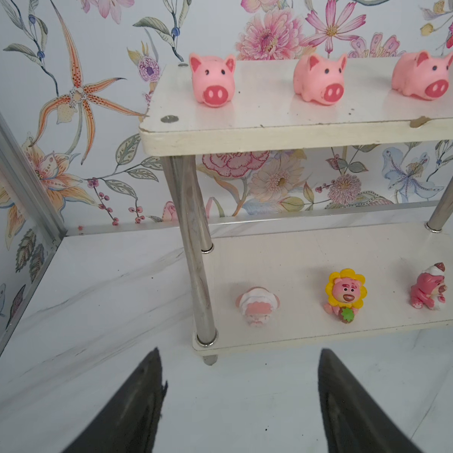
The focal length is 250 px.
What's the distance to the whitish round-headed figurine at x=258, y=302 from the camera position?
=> about 33.2 cm
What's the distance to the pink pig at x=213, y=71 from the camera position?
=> about 17.5 cm
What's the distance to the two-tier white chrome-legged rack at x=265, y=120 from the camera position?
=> about 16.8 cm
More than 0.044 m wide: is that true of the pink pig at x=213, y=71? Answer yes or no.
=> no
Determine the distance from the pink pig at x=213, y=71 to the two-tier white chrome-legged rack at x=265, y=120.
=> about 5.0 cm
